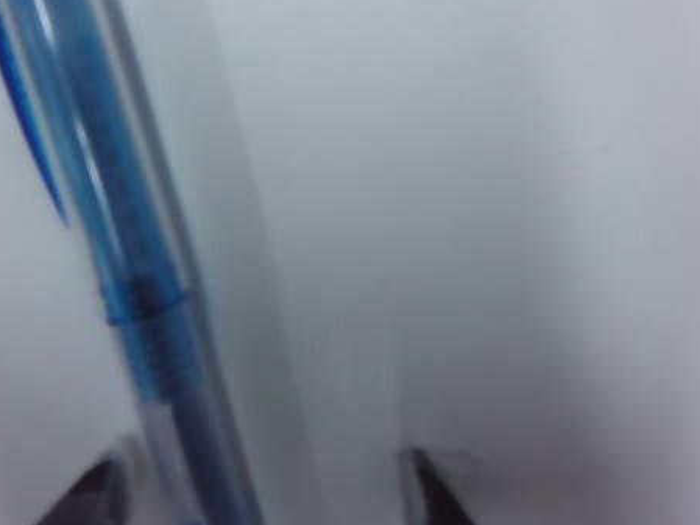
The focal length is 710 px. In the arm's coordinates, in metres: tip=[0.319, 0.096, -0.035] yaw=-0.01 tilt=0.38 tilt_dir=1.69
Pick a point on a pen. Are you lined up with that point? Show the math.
Pen: pixel (106, 193)
Spot straight below the gripper: (263, 423)
Error right in the picture: about -0.019 m
Error up in the picture: about 0.036 m
Picture right, in the arm's axes = (cos(yaw), sin(yaw)) = (cos(-0.01), sin(-0.01)) = (1.000, -0.010)
Picture up, in the arm's axes = (-sin(yaw), cos(yaw)) = (0.010, 1.000)
Move = error right * picture right + error up * picture up = -0.019 * (1.000, -0.010) + 0.036 * (0.010, 1.000) = (-0.019, 0.036) m
New position = tip + move = (0.319, 0.096) + (-0.019, 0.036) = (0.300, 0.132) m
Length of the move = sqrt((-0.019)^2 + 0.036^2) = 0.041 m
Lined up (within 0.02 m)? 0.041 >= 0.02, so no
